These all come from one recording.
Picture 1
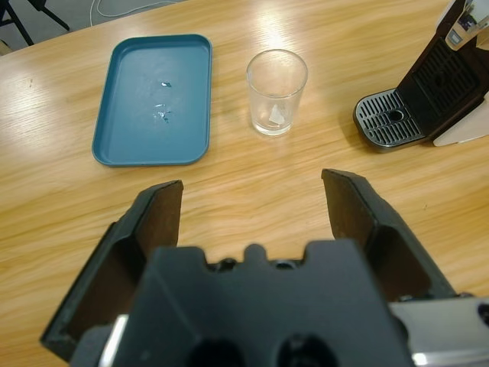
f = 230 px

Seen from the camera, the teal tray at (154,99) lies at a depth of 359mm.
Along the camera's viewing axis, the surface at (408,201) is 300mm out.
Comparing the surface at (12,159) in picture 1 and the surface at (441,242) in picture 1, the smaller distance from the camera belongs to the surface at (441,242) in picture 1.
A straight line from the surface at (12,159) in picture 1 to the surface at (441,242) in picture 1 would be 622mm long.
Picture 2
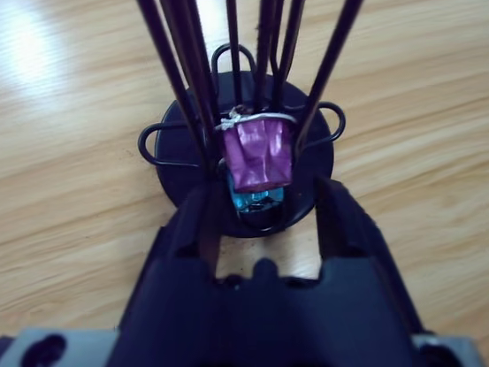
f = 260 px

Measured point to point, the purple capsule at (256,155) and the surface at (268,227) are 64mm apart.
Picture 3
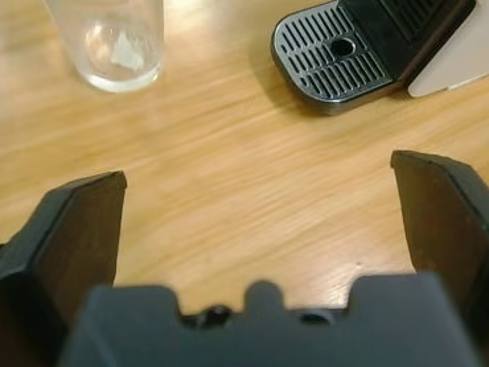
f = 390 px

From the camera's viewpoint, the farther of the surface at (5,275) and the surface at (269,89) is the surface at (269,89).
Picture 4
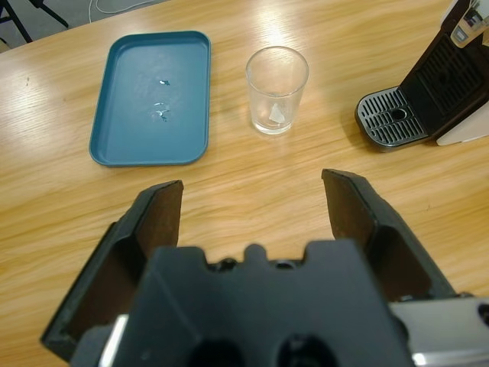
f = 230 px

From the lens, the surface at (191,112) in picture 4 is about 342mm away.
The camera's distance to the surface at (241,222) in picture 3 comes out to 267mm.
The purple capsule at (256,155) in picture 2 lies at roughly 97mm from the camera.
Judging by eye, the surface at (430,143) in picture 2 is 176mm from the camera.
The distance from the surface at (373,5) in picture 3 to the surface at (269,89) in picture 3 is 94mm.
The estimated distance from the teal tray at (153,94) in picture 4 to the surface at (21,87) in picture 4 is 240mm.
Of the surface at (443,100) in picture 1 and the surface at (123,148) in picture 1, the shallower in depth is the surface at (443,100) in picture 1.
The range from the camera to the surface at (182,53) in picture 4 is 374mm.
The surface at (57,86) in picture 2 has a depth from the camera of 186mm.
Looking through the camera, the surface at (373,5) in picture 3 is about 288mm away.
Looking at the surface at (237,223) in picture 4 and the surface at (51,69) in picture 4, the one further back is the surface at (51,69) in picture 4.
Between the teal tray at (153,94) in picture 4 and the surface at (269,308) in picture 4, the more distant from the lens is the teal tray at (153,94) in picture 4.
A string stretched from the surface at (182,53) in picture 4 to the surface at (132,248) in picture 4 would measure 399mm.
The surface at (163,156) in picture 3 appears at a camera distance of 277mm.
